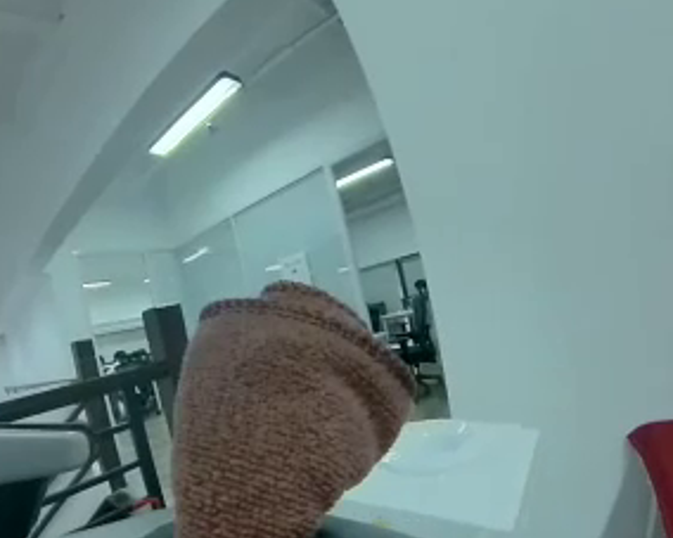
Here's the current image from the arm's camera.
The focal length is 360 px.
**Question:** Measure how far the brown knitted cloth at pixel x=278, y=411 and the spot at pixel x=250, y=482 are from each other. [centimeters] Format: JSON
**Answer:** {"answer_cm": 1.6}

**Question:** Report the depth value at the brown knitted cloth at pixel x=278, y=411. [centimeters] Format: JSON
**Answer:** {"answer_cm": 7.1}

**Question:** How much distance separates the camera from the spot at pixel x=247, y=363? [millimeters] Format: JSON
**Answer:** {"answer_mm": 75}

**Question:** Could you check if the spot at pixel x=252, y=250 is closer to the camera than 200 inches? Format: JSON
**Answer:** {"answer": true}

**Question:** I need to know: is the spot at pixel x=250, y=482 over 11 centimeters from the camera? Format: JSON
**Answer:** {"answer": false}

